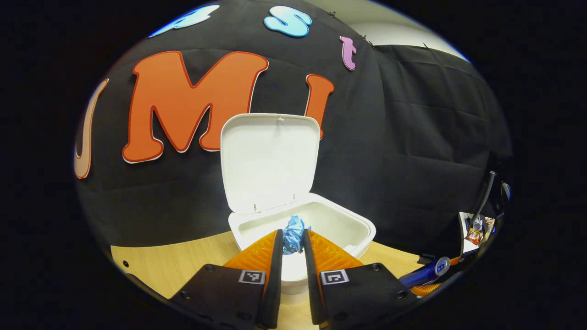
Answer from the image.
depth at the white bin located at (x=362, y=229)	230 millimetres
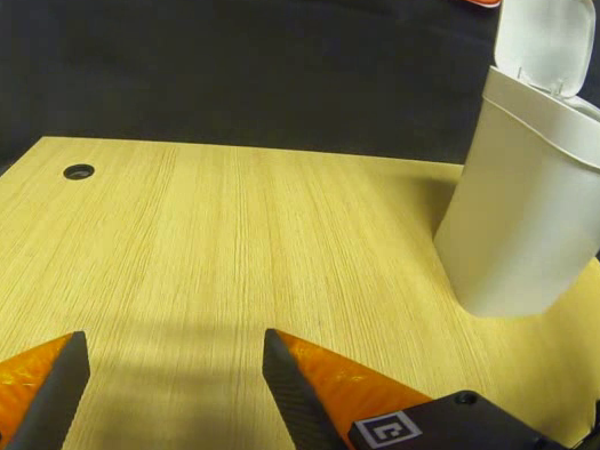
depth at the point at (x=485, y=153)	417 millimetres
